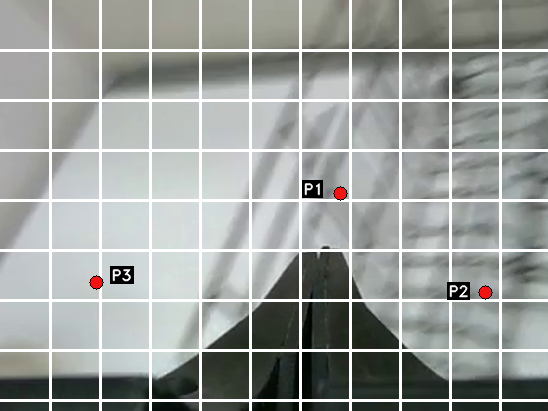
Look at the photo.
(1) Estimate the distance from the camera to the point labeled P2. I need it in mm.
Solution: 506mm
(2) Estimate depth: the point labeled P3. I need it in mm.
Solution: 755mm
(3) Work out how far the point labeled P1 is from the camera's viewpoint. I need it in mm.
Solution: 652mm
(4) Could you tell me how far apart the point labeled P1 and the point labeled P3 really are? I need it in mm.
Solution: 304mm
